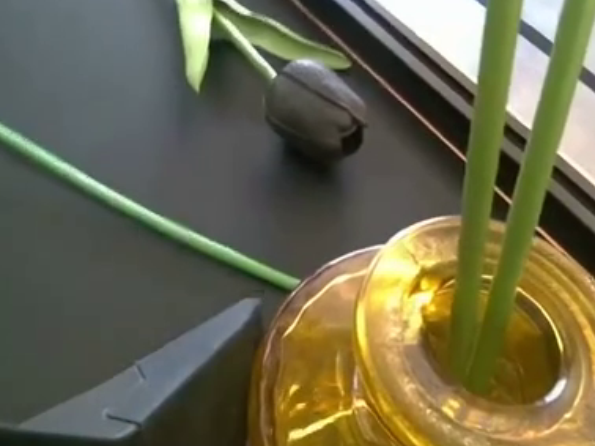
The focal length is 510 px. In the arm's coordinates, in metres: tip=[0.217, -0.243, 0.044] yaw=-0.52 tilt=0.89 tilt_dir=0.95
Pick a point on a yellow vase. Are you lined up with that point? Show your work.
Yellow vase: pixel (454, 427)
Going straight down, the gripper lands at: (424, 319)
Offset right in the image ≈ -0.003 m
Offset up in the image ≈ -0.026 m
Image right, in the arm's axes = (cos(yaw), sin(yaw)) = (cos(-0.52), sin(-0.52)) = (0.868, -0.497)
Image up, in the arm's axes = (-sin(yaw), cos(yaw)) = (0.497, 0.868)
Move = offset right × image right + offset up × image up = -0.003 × (0.868, -0.497) + (-0.026) × (0.497, 0.868) = (-0.016, -0.021) m
Goal = tip + move = (0.217, -0.243) + (-0.016, -0.021) = (0.201, -0.264) m
Length of the move = √((-0.016)² + (-0.021)²) = 0.026 m
Lined up (within 0.02 m)? 0.026 ≥ 0.02, so no
